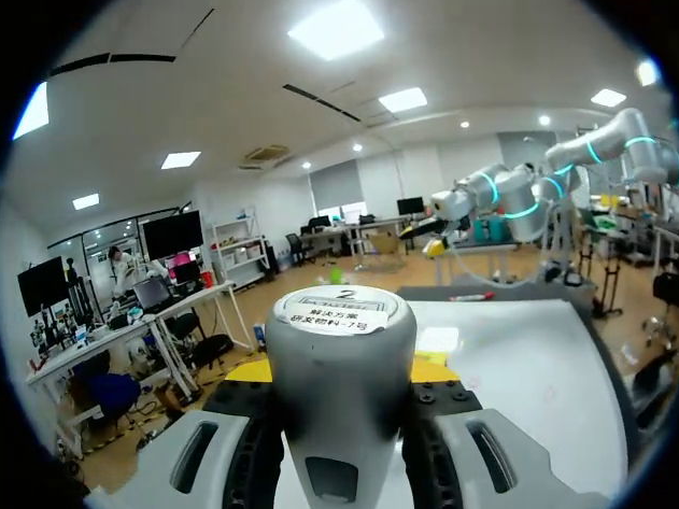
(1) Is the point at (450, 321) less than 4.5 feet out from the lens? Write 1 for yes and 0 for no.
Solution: 1
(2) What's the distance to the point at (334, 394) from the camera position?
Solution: approximately 0.2 feet
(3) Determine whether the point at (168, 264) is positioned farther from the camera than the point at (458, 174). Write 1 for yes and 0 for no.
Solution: 0
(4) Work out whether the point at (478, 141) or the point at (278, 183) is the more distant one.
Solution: the point at (278, 183)
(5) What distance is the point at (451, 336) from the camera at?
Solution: approximately 1.6 feet
